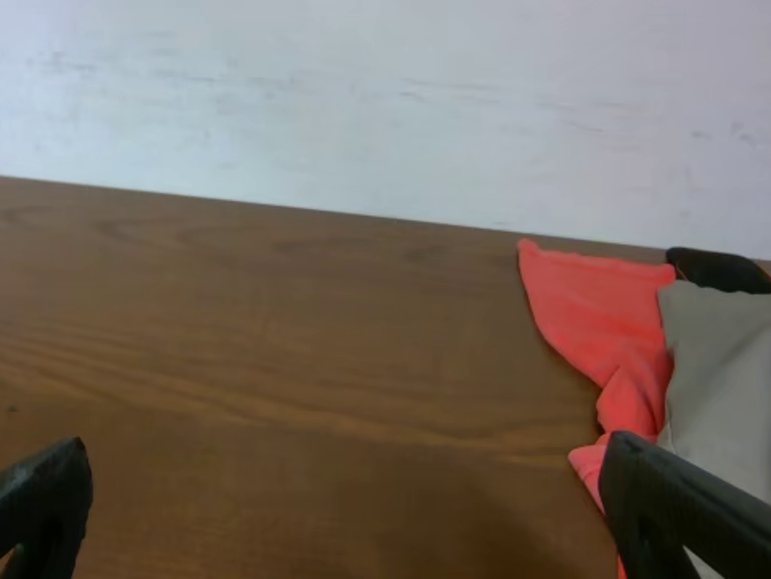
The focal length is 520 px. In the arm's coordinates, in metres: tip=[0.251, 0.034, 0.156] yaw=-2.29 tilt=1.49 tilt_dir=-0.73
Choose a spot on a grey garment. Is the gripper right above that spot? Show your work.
Grey garment: at (765, 383)
Spot straight below the gripper: below the image
Gap right in the image ≈ 0.246 m
Gap up in the image ≈ 0.165 m
Image right, in the arm's axes = (cos(yaw), sin(yaw)) = (cos(-2.29), sin(-2.29)) = (-0.659, -0.752)
Image up, in the arm's axes = (-sin(yaw), cos(yaw)) = (0.752, -0.659)
Move = gap right × image right + gap up × image up = 0.246 × (-0.659, -0.752) + 0.165 × (0.752, -0.659) = (-0.038, -0.294) m
Goal = tip + move = (0.251, 0.034) + (-0.038, -0.294) = (0.213, -0.260) m
Distance to move = √((-0.038)² + (-0.294)²) = 0.296 m
Lined up (within 0.02 m)? 0.296 ≥ 0.02, so no
